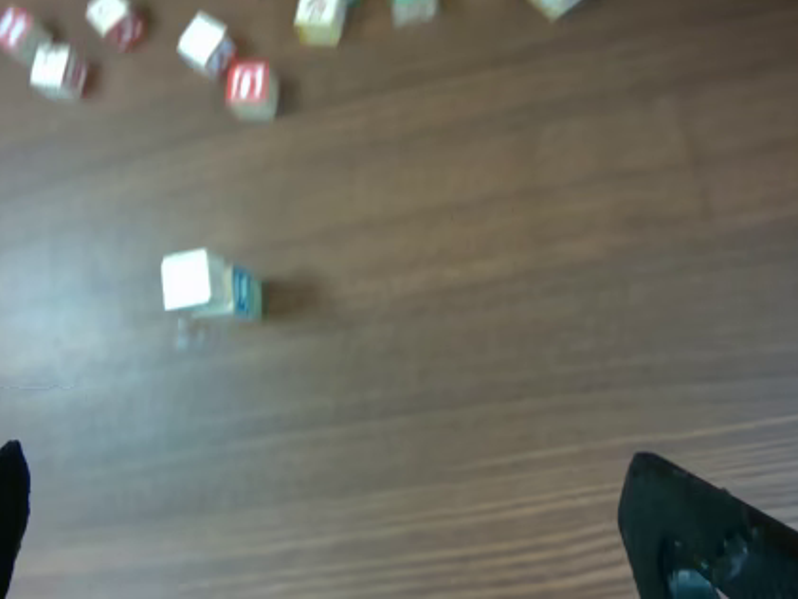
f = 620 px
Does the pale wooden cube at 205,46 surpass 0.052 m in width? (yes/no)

No.

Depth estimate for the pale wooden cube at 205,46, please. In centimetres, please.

Looks like 47.3 cm.

